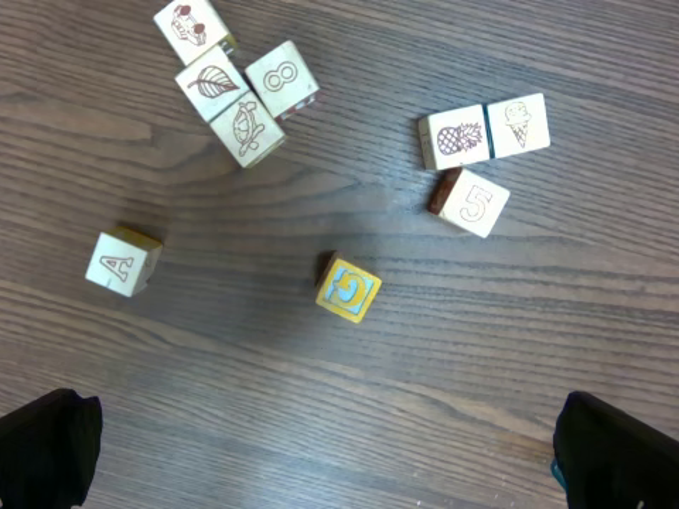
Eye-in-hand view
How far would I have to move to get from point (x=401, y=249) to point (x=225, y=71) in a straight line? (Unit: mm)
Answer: about 147 millimetres
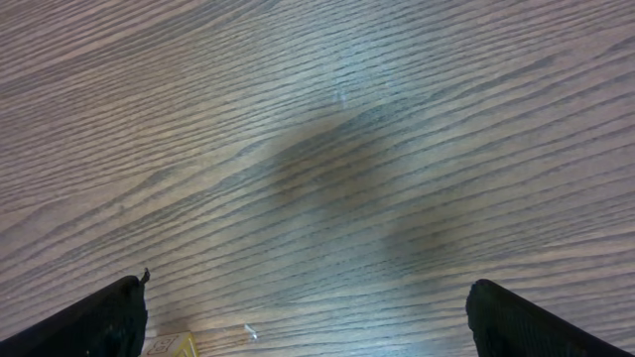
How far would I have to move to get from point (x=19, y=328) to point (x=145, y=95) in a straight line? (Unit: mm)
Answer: about 228 millimetres
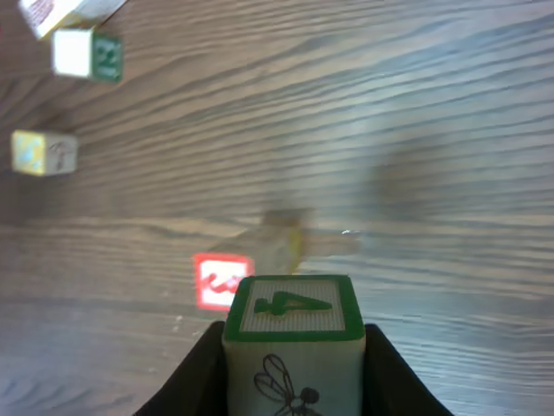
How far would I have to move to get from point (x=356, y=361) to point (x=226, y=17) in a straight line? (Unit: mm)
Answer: about 250 millimetres
